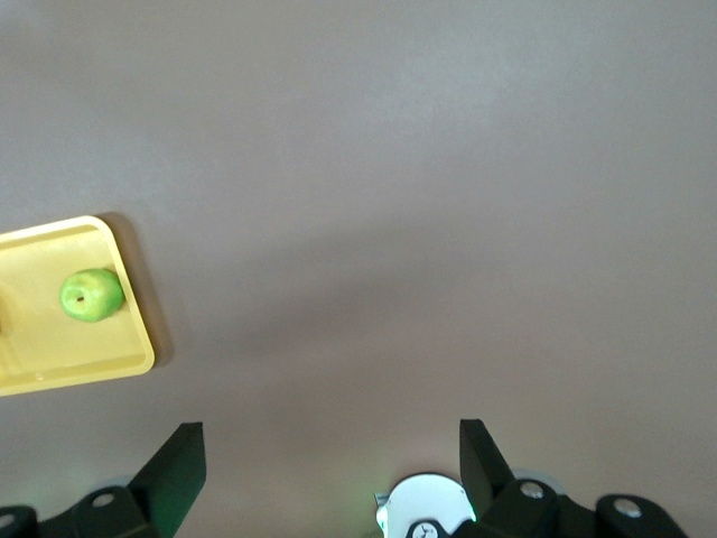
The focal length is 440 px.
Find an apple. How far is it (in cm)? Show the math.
Location: (91, 294)
Edges: (82, 270), (99, 320)
Size in pixels = sqrt((99 - 82)^2 + (320 - 270)^2) = 53 px
Physical size ≈ 7.8 cm
Depth = focal length * physical size / size in pixels = 440 * 7.8 / 53 = 64.8 cm
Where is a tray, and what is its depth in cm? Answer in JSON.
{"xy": [50, 350], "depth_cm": 73.9}
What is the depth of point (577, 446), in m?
0.70
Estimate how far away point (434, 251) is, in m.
0.63
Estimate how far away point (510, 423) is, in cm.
69.8
